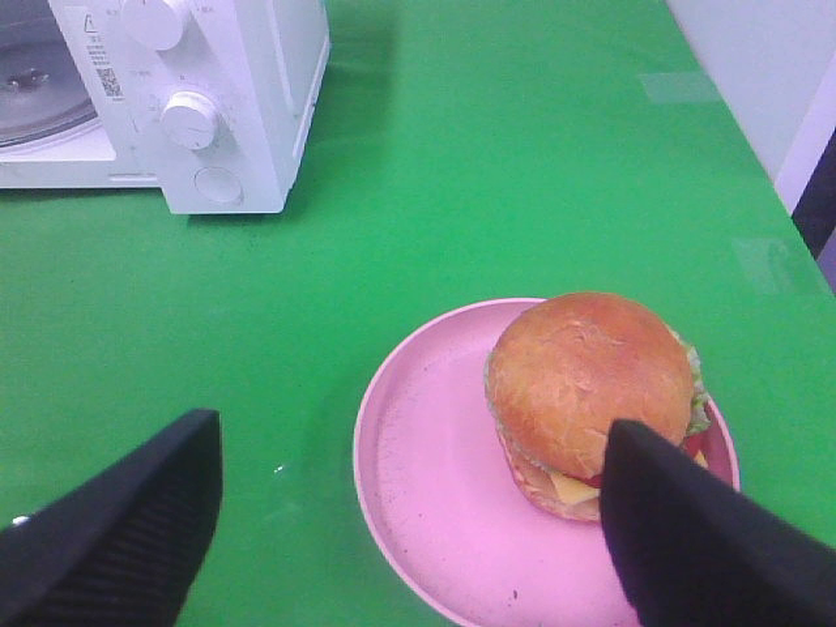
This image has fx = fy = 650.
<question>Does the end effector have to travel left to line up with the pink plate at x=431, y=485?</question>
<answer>no</answer>
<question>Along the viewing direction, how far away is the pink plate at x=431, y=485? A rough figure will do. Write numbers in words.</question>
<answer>thirty-seven centimetres</answer>
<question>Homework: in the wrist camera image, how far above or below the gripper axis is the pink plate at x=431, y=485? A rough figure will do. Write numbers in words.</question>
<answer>sixteen centimetres down</answer>
